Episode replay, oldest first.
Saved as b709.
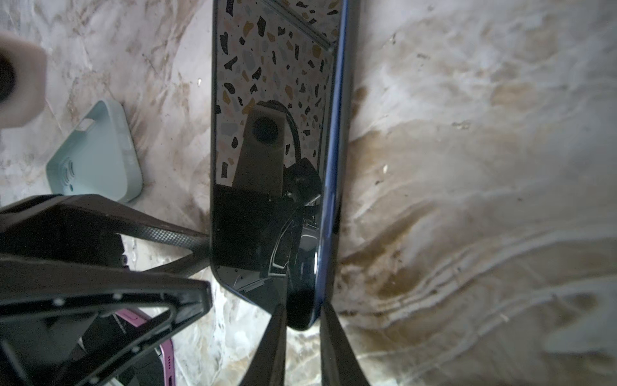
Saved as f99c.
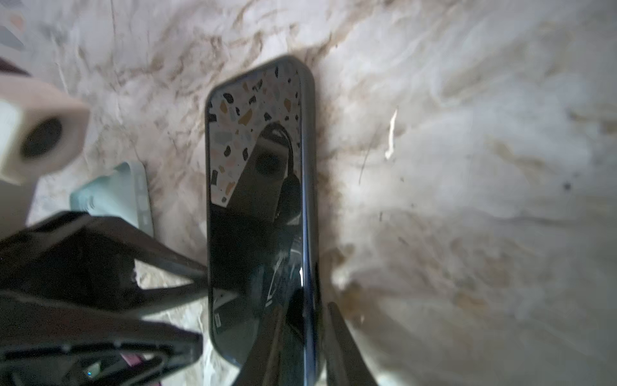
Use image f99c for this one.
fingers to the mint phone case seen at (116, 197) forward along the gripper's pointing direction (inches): 5.0
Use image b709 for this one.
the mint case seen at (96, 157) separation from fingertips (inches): 9.0
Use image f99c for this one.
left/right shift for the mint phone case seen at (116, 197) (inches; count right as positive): -7.2
